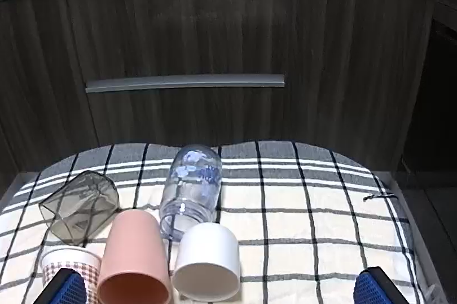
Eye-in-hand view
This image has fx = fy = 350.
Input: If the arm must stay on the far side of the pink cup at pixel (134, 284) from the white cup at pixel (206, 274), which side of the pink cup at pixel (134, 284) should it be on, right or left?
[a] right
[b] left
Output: b
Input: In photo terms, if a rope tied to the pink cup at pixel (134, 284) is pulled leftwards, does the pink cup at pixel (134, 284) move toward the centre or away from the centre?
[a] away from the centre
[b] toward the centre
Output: a
